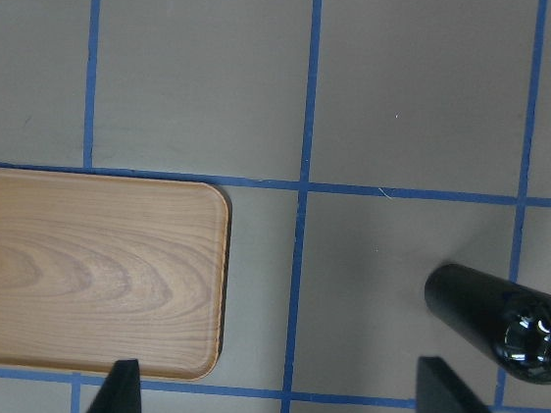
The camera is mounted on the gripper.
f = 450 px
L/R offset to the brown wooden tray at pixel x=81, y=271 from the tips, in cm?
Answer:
Measured sideways from the fingers, the position of the brown wooden tray at pixel x=81, y=271 is 19.5 centimetres to the left.
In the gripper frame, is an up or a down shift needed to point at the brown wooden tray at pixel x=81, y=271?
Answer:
In gripper coordinates, pointing straight at the brown wooden tray at pixel x=81, y=271 requires the gripper to move down.
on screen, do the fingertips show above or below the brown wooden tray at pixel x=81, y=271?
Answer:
In the picture, the fingertips are below the brown wooden tray at pixel x=81, y=271.
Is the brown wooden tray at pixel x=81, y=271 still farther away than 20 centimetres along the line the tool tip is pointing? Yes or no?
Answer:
Yes.
